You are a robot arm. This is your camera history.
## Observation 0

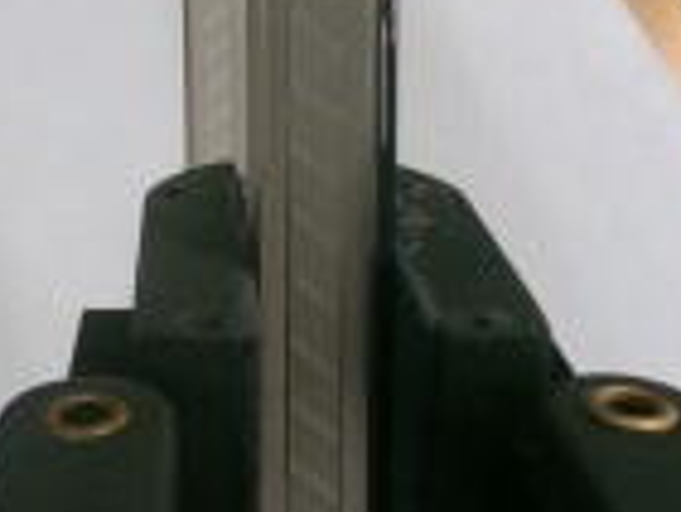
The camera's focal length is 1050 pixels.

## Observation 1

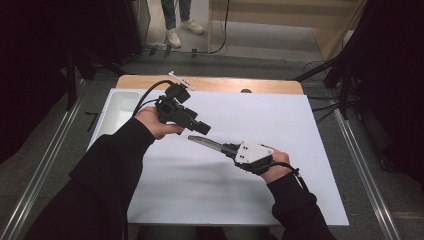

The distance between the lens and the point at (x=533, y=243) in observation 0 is 0.329 m.
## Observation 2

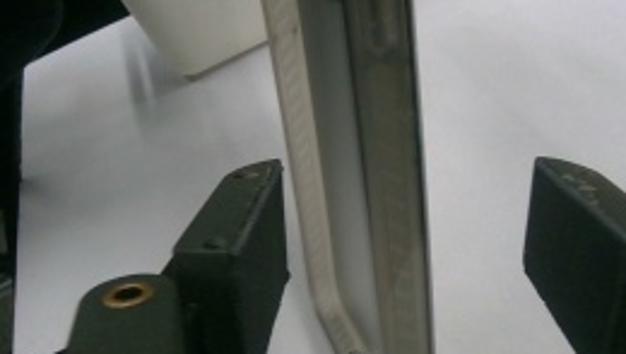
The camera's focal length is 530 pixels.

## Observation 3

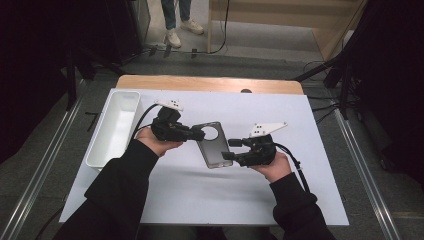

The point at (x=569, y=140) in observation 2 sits 0.244 m from the camera.
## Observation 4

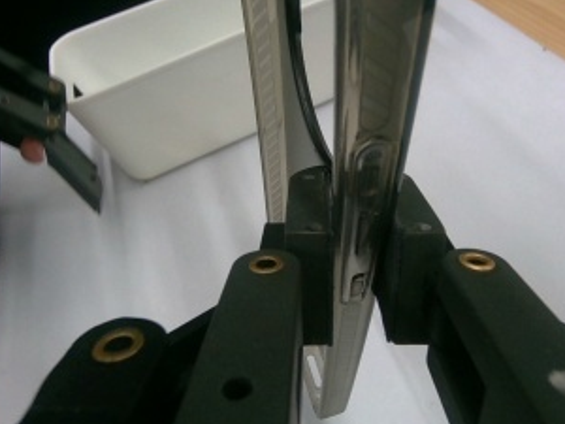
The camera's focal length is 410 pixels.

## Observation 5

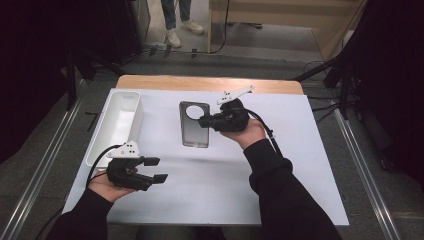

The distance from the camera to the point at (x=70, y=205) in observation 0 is 0.245 m.
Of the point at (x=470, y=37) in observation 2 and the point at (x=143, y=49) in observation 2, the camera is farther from the point at (x=143, y=49) in observation 2.
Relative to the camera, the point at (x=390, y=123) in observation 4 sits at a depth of 0.066 m.
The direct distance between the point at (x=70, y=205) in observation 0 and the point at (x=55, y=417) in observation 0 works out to 0.180 m.
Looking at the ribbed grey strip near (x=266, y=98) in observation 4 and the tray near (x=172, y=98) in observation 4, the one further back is the tray.
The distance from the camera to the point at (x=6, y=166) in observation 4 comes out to 0.421 m.
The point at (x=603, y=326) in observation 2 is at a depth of 0.077 m.
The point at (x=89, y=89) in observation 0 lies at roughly 0.269 m from the camera.
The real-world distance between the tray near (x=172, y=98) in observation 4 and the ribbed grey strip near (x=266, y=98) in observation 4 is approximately 0.209 m.
